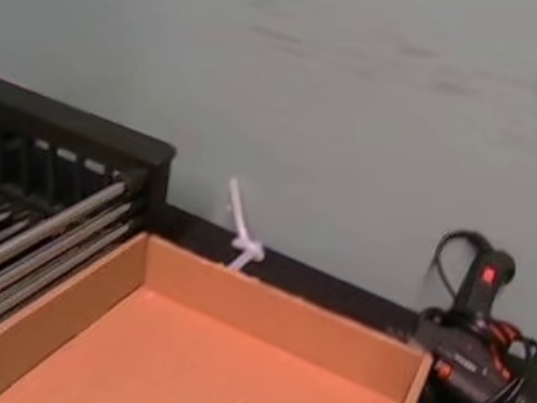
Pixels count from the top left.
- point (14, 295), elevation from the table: 1.8 inches
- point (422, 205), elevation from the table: 3.0 inches
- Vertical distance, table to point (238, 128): 3.2 inches
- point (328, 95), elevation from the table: 5.1 inches
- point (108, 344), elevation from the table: 0.0 inches
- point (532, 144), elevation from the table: 5.7 inches
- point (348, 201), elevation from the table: 2.3 inches
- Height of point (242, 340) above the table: 0.0 inches
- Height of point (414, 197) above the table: 3.2 inches
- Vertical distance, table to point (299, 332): 0.7 inches
